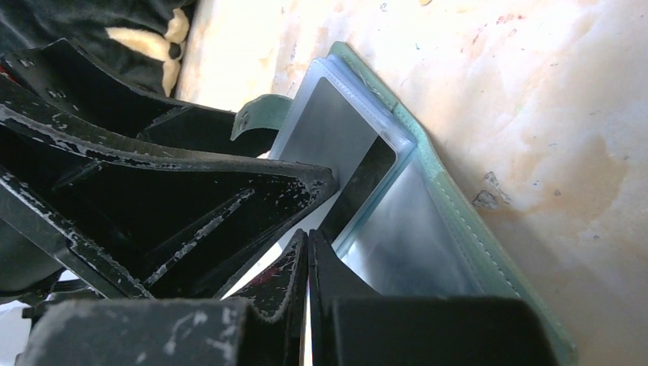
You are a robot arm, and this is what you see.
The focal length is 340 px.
pixel (600,267) → pixel (502,98) length (meters): 0.05
distance pixel (426,15) to pixel (236,318) (meters): 0.13
farther one between pixel (595,288) and pixel (426,15): pixel (426,15)
